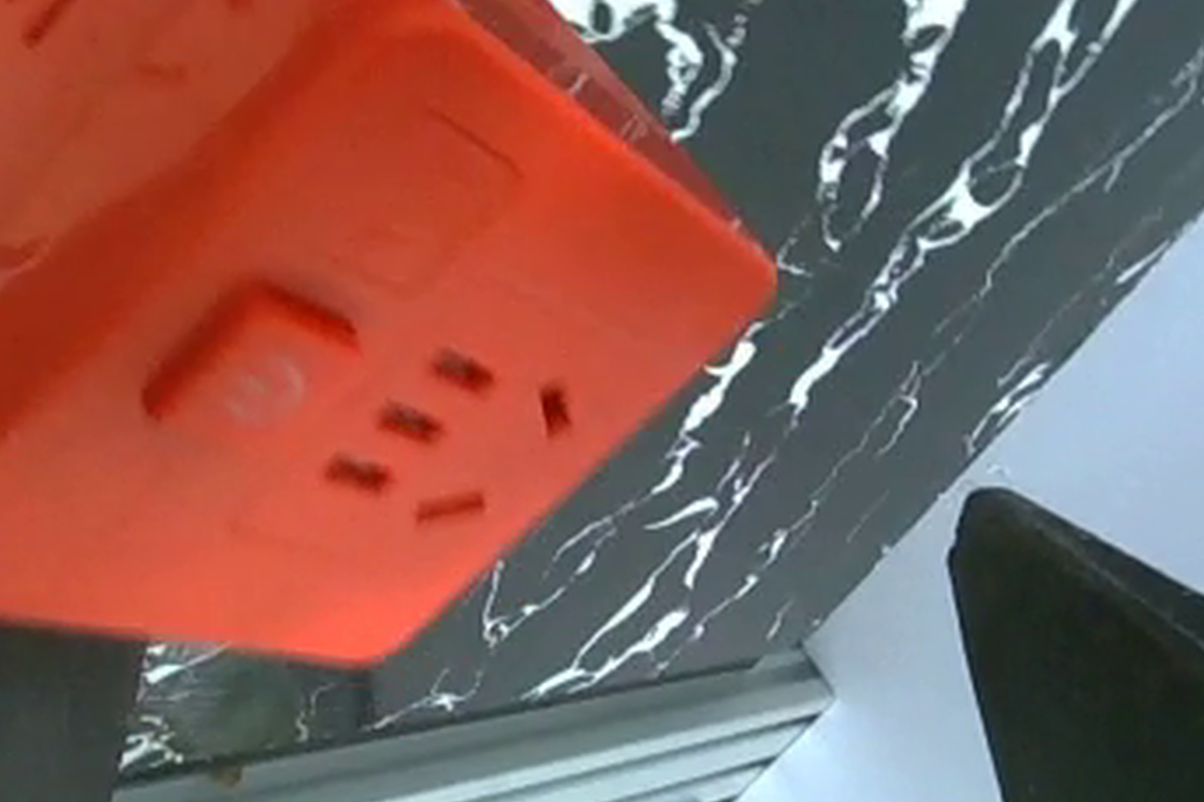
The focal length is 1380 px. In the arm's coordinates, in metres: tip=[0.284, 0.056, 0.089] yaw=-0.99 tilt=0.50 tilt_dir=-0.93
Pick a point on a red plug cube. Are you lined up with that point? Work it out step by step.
Red plug cube: pixel (246, 257)
Going straight down, the gripper lands at: (278, 94)
Gap right in the image ≈ -0.026 m
Gap up in the image ≈ 0.060 m, ignoring height (the point only appears below the landing spot because of the viewpoint)
Image right, in the arm's axes = (cos(yaw), sin(yaw)) = (cos(-0.99), sin(-0.99)) = (0.549, -0.836)
Image up, in the arm's axes = (-sin(yaw), cos(yaw)) = (0.836, 0.549)
Move = gap right × image right + gap up × image up = -0.026 × (0.549, -0.836) + 0.060 × (0.836, 0.549) = (0.036, 0.055) m
Target = tip + move = (0.284, 0.056) + (0.036, 0.055) = (0.320, 0.111) m
Distance to move = √(0.036² + 0.055²) = 0.066 m
Lined up (within 0.02 m)? 0.066 ≥ 0.02, so no
